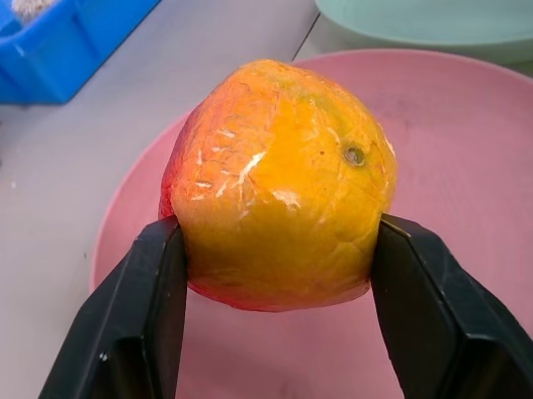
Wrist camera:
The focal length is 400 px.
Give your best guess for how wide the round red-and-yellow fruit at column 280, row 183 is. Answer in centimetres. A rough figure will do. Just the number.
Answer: 5
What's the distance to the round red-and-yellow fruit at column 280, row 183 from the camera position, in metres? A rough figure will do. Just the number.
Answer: 0.08
